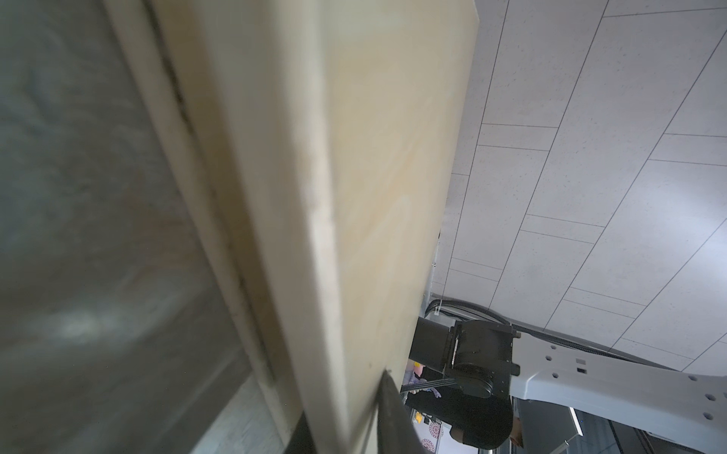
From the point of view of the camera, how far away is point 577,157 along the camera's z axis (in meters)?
0.435

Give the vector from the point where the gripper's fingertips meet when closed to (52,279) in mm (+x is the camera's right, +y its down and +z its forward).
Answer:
(-44, -45, -58)

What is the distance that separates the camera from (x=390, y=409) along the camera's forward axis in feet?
0.240

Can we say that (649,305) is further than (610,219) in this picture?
Yes

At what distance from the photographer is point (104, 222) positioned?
0.042 meters

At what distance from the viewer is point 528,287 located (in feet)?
2.015

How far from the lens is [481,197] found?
1.782 feet

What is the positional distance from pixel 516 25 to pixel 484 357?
45.0 cm

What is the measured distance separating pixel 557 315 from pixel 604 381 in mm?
417

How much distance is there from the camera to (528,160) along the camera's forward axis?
469mm

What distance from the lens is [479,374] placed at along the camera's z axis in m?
0.328

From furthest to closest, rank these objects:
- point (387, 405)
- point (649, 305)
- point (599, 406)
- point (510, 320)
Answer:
point (510, 320), point (649, 305), point (599, 406), point (387, 405)

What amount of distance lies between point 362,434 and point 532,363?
1.078 feet

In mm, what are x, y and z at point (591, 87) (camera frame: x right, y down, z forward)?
(358, -213, 381)

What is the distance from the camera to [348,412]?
0.221ft

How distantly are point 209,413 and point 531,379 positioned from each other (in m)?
0.361

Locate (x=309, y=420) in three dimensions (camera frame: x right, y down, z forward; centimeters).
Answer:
(-1.1, 4.4, 6.5)

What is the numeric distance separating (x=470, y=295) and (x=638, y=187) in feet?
1.298

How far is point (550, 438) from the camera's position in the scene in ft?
2.154

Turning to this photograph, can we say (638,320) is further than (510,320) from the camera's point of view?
No

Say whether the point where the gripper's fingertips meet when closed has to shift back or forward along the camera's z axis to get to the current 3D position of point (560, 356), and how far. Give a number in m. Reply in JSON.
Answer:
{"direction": "forward", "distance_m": 0.210}

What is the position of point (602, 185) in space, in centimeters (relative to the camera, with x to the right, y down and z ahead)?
(43.6, -8.7, 44.2)

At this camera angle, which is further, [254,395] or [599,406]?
[599,406]

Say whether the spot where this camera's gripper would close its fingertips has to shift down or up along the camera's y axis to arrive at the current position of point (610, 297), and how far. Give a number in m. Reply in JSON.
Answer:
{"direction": "down", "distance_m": 0.067}

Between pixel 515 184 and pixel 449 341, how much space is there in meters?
0.328

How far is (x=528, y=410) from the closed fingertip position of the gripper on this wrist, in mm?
979

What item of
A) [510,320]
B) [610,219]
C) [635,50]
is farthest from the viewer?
[510,320]
